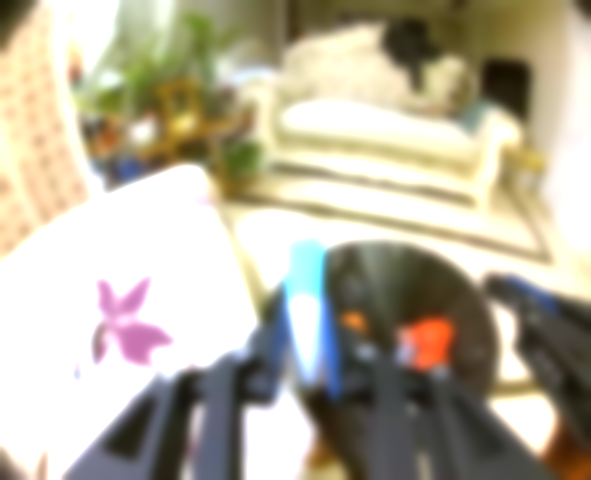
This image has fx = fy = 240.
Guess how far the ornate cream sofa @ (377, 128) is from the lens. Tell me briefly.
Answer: Somewhere near 120.4 centimetres.
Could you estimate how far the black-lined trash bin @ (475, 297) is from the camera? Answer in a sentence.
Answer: That's 23.2 centimetres.
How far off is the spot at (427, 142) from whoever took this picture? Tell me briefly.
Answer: Approximately 113.9 centimetres.
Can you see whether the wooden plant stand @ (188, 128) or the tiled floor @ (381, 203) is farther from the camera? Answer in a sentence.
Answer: The tiled floor, it's more distant.
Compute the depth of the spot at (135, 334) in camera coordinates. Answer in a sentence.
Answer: The camera is 14.6 centimetres from the spot at (135, 334).
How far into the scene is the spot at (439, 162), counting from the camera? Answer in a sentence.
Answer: It's 120.7 centimetres away.
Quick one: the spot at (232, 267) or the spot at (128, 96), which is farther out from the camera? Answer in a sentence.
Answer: The spot at (128, 96) is further.
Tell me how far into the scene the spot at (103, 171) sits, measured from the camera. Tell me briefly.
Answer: Close to 94.7 centimetres.
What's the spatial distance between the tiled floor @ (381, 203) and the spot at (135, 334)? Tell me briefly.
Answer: Just about 139.0 centimetres.
